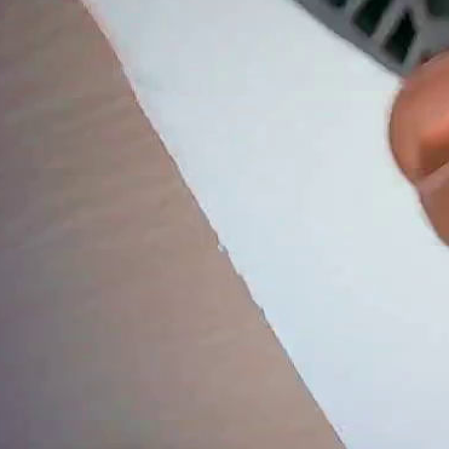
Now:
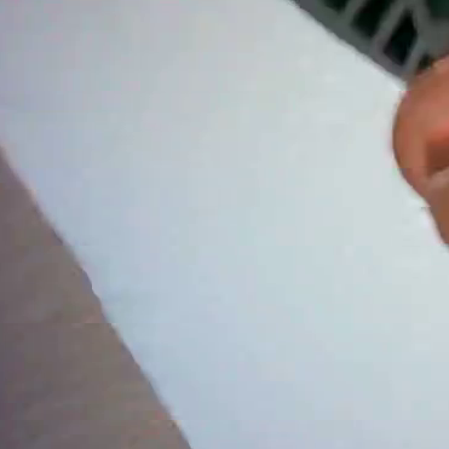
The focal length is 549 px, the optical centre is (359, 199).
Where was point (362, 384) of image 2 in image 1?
out of view
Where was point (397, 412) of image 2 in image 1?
out of view
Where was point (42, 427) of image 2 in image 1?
out of view
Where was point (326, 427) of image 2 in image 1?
out of view
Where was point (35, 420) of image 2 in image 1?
out of view
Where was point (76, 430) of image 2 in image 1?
out of view
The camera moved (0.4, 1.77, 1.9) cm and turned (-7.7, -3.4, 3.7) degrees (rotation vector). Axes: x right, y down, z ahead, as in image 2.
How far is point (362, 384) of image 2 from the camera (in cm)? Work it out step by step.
In image 1: out of view, so can't triangulate
Estimated depth ≈ 23.8 cm
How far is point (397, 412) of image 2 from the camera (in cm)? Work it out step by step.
In image 1: out of view, so can't triangulate
Estimated depth ≈ 23.9 cm
